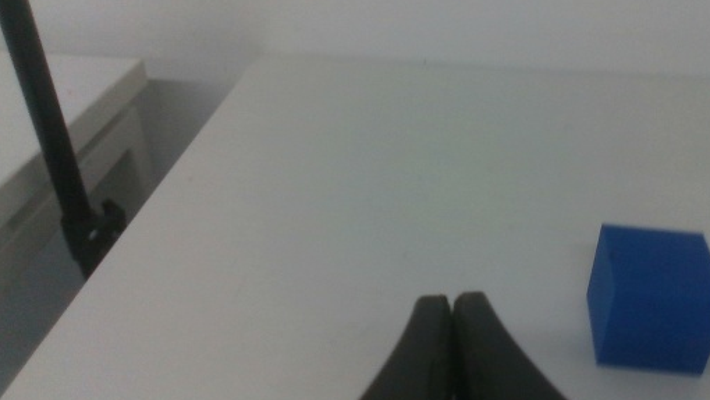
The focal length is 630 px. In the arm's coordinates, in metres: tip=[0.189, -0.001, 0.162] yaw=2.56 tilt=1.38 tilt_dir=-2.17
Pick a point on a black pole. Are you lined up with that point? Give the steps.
Black pole: at (43, 95)
Going straight down, the gripper lands: below the image
Offset right in the image ~ -0.242 m
Offset up in the image ~ 0.281 m
Image right, in the arm's axes = (cos(yaw), sin(yaw)) = (cos(2.56), sin(2.56)) = (-0.836, 0.549)
Image up, in the arm's axes = (-sin(yaw), cos(yaw)) = (-0.549, -0.836)
Move = offset right * image right + offset up * image up = -0.242 * (-0.836, 0.549) + 0.281 * (-0.549, -0.836) = (0.048, -0.368) m
Goal = tip + move = (0.189, -0.001) + (0.048, -0.368) = (0.237, -0.369) m
Length of the move = sqrt(0.048**2 + (-0.368)**2) = 0.371 m
Lined up (within 0.02 m)? 0.371 >= 0.02, so no
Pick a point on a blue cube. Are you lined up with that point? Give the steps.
Blue cube: at (656, 298)
Going straight down, the gripper lands: below the image
Offset right in the image ~ 0.100 m
Offset up in the image ~ 0.125 m
Image right, in the arm's axes = (cos(yaw), sin(yaw)) = (cos(2.56), sin(2.56)) = (-0.836, 0.549)
Image up, in the arm's axes = (-sin(yaw), cos(yaw)) = (-0.549, -0.836)
Move = offset right * image right + offset up * image up = 0.100 * (-0.836, 0.549) + 0.125 * (-0.549, -0.836) = (-0.152, -0.050) m
Goal = tip + move = (0.189, -0.001) + (-0.152, -0.050) = (0.037, -0.051) m
Length of the move = sqrt((-0.152)**2 + (-0.050)**2) = 0.160 m
Lined up (within 0.02 m)? 0.160 >= 0.02, so no
